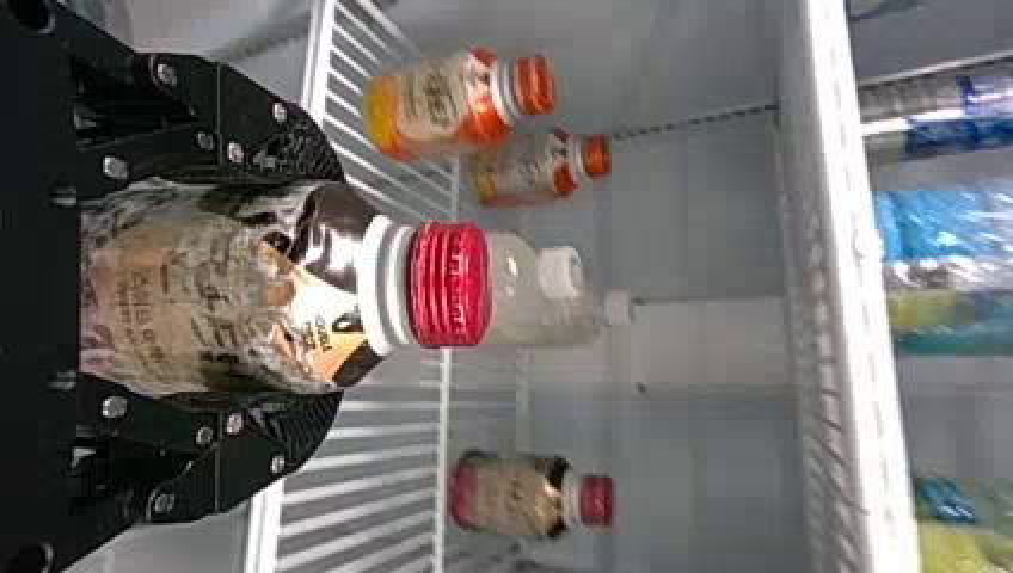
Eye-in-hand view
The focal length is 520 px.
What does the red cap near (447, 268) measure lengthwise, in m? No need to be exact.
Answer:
0.04
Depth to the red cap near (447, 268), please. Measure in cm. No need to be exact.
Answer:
15
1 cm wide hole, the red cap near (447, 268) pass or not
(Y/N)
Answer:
N
